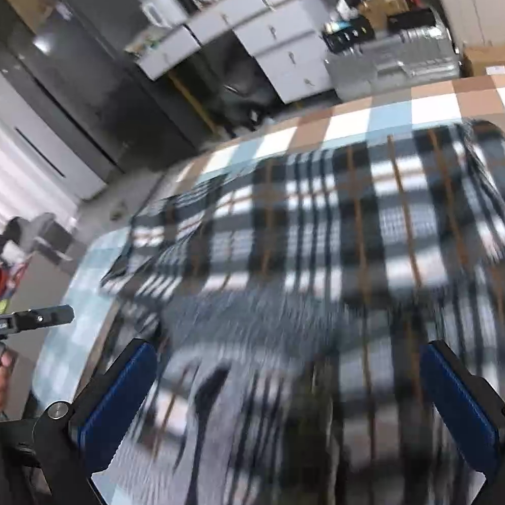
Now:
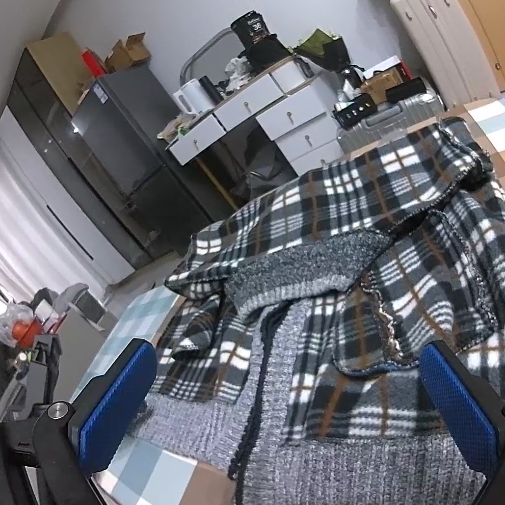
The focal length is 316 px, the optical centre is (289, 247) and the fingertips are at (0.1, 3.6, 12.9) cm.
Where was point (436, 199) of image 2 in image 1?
[438, 285]
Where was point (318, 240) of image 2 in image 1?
[268, 285]
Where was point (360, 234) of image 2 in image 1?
[321, 303]
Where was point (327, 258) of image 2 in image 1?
[276, 322]
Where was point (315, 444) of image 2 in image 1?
out of view
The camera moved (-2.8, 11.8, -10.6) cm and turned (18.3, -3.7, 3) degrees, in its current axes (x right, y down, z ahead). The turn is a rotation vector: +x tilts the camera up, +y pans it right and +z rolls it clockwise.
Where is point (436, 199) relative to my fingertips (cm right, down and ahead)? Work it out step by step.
Same point in image 1: (438, 285)
Lens distortion: noticeable, but triangulation still works here
Without the rotation = (438, 285) rotated by (-18.3, 3.7, -3) degrees = (484, 389)
Disparity in y = 389 - 199 = 190 px
Pixels from centre = 389 - 247 = 142 px
Depth = (focal length * move down - pixels from centre * move ahead) / disparity = (316 * 11.8 - 142 * (-10.6)) / 190 = (3728.8 - (-1505.2)) / 190 = 5234 / 190 = 27.5 cm
Right of the camera ≈ 13.9 cm
Down from the camera ≈ -4.6 cm
Offset = (right, down, depth) - fingertips = (13.9, -4.6, 27.5) - (0.1, 3.6, 12.9) = (13.8, -8.2, 14.6) cm
Between the fingers? no
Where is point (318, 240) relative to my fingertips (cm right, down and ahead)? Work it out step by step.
Same point in image 1: (268, 285)
Lens distortion: small
Without the rotation = (268, 285) rotated by (-18.3, 3.7, -3) degrees = (293, 396)
Disparity in y = 396 - 240 = 156 px
Pixels from centre = 396 - 247 = 149 px
Depth = (focal length * move down - pixels from centre * move ahead) / disparity = (316 * 11.8 - 149 * (-10.6)) / 156 = (3728.8 - (-1579.4)) / 156 = 5308.2 / 156 = 34.0 cm
Right of the camera = (x - centre x) * depth / focal length = (318 - 289) * 34.0 / 316 = 3.1 cm
Down from the camera = (y - centre y) * depth / focal length = (240 - 247) * 34.0 / 316 = -0.8 cm
Offset = (right, down, depth) - fingertips = (3.1, -0.8, 34.0) - (0.1, 3.6, 12.9) = (3.0, -4.4, 21.1) cm
Between the fingers? no
